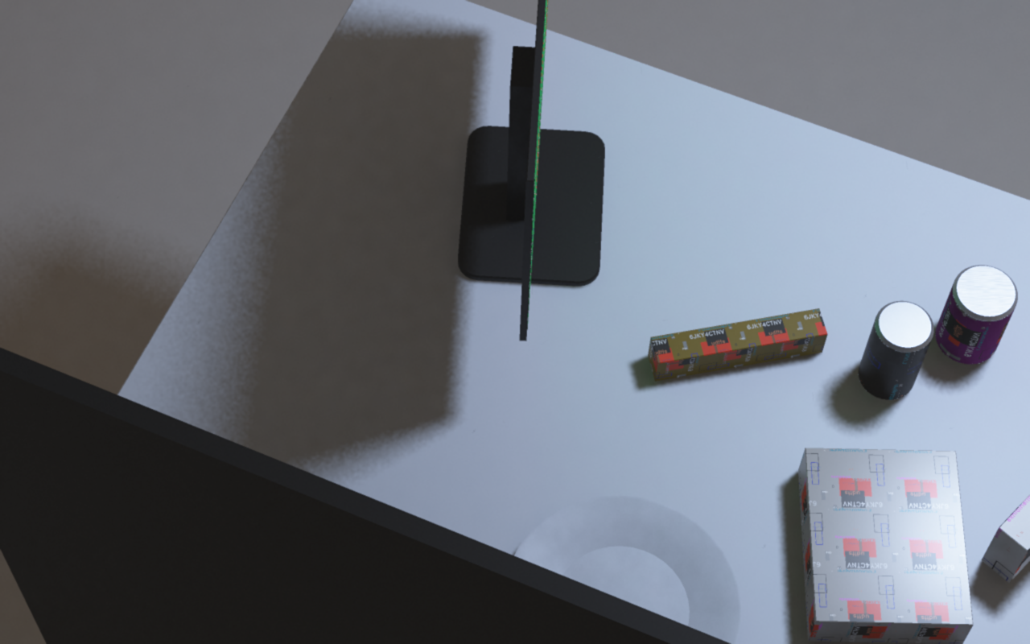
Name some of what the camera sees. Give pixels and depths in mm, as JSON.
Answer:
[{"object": "box", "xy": [883, 546], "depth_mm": 2249}, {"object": "monitor", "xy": [557, 193], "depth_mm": 2526}]

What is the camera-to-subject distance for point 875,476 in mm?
2291

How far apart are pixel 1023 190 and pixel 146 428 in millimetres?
2146

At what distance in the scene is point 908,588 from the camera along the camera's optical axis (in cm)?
222.6

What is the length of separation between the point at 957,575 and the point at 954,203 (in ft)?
1.710

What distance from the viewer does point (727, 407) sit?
7.860 feet

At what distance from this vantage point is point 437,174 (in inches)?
100.33

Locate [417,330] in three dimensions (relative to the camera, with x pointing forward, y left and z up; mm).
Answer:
(2439, 115, -10)

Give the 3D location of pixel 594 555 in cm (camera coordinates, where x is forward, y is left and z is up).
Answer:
(229.6, -8.7, -25.8)

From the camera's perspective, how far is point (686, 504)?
7.658ft

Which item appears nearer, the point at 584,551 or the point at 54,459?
the point at 54,459

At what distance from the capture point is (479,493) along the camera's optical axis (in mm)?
2336

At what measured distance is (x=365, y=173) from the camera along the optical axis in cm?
254.7

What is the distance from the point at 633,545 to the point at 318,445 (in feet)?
1.230

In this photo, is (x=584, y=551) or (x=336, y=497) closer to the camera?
(x=336, y=497)

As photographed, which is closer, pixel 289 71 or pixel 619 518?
pixel 619 518

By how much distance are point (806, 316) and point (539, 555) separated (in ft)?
1.390

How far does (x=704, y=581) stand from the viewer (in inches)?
89.63
